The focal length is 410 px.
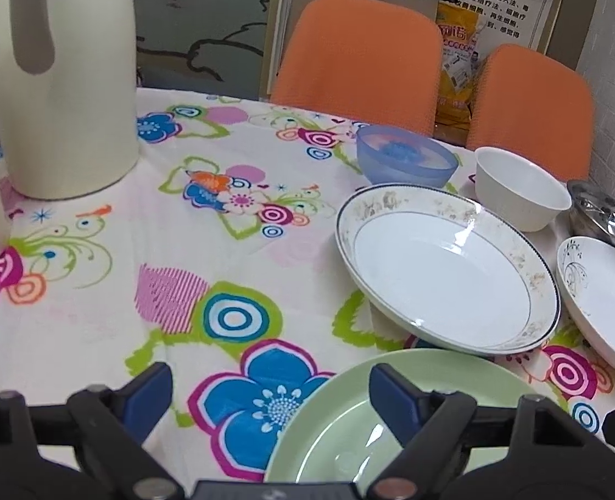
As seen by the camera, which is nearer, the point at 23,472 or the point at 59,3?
the point at 23,472

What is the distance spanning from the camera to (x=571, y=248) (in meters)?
0.333

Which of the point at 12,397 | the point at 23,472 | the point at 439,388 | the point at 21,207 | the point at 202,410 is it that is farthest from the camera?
the point at 21,207

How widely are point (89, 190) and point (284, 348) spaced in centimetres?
21.5

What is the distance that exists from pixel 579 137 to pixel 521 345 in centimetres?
95.4

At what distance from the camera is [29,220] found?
10.66 inches

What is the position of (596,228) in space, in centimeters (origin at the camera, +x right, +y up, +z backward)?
(30.5, 2.7, -35.3)

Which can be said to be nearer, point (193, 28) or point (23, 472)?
point (23, 472)

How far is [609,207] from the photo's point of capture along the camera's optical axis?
1.347ft

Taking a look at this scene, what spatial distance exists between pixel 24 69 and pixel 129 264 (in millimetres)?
152

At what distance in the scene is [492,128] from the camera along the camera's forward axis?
0.888 m

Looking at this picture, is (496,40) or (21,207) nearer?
(21,207)

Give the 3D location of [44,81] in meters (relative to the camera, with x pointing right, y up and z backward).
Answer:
(-0.184, 0.124, -0.229)

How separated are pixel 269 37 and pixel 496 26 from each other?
0.789m

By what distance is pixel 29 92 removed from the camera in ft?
0.755

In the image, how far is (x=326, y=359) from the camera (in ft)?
0.743

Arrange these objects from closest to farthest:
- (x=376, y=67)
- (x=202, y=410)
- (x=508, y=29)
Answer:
1. (x=202, y=410)
2. (x=376, y=67)
3. (x=508, y=29)

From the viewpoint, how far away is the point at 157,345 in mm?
211

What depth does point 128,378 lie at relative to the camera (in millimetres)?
191

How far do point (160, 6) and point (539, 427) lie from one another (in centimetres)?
163.9

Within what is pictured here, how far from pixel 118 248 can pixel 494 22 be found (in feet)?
4.627

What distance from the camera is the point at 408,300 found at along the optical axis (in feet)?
0.884

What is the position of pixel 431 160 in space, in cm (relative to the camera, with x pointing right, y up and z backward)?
(12.5, 8.9, -39.0)
